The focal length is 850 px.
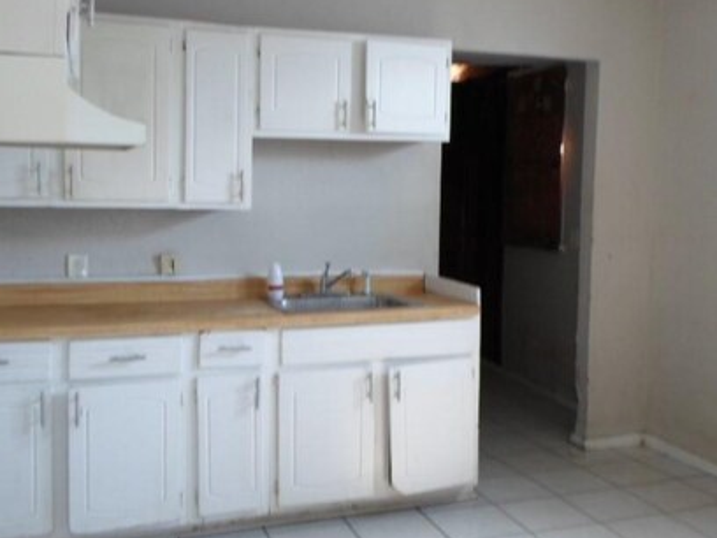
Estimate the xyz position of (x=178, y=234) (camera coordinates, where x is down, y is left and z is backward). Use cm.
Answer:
(-16, 80, -385)

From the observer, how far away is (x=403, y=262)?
421 cm

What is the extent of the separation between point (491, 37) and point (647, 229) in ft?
4.50

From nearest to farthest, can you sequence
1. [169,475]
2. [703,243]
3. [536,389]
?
1. [169,475]
2. [703,243]
3. [536,389]

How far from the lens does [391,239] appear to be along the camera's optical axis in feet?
13.7

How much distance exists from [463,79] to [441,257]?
4.63ft

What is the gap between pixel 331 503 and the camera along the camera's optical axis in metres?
3.57

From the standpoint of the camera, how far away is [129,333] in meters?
3.25

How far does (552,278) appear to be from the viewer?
5.45 metres

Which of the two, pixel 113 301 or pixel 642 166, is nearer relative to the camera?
pixel 113 301

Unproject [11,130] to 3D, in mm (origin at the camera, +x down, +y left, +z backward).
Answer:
(-190, 473, -1191)

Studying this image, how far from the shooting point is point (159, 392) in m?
3.30

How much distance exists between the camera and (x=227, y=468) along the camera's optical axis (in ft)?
11.2

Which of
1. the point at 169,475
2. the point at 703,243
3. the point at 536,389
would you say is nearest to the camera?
the point at 169,475

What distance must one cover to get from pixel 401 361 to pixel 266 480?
2.39ft

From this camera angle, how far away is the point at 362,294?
4.06 meters

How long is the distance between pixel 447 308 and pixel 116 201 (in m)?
1.43

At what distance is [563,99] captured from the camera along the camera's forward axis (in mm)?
5145

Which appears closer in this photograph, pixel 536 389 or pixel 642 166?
pixel 642 166

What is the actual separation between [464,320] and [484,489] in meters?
0.85

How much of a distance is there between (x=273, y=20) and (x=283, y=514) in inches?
85.0

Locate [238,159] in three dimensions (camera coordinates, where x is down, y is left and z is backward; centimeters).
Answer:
(-46, 50, -357)
